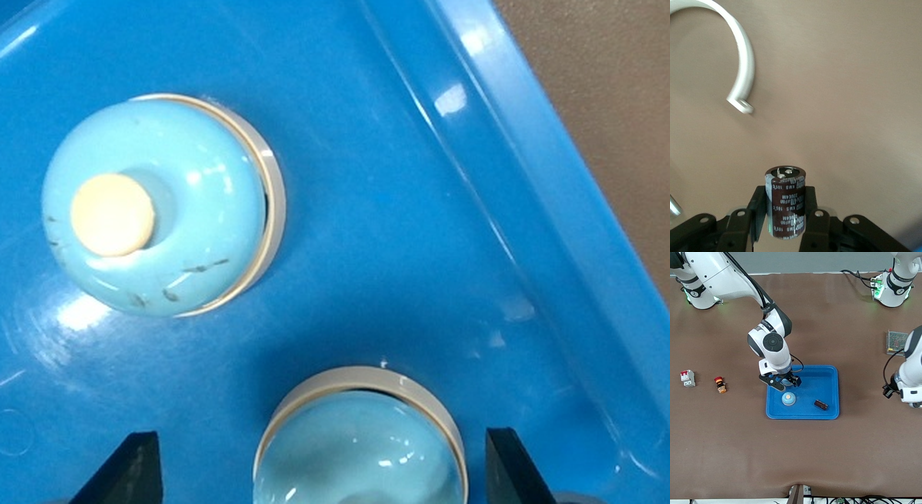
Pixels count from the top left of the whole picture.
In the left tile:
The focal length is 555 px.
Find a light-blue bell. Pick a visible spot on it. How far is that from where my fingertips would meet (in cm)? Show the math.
Where the fingertips would meet: pixel (322, 440), depth ≈ 16.4 cm
Light-blue bell: pixel (364, 479), depth ≈ 14.5 cm
Ahead = object depth − fingertip depth = 14.5 − 16.4 = -1.9 cm
Right of the fingertips ≈ 1.2 cm
Down from the fingertips ≈ 0.4 cm
Total distance = √(ahead² + right² + down²) = √((-1.9)² + 1.2² + 0.4²) = 2.3 cm
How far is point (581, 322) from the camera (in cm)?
14.9
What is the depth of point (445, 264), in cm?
16.7
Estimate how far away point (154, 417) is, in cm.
18.2
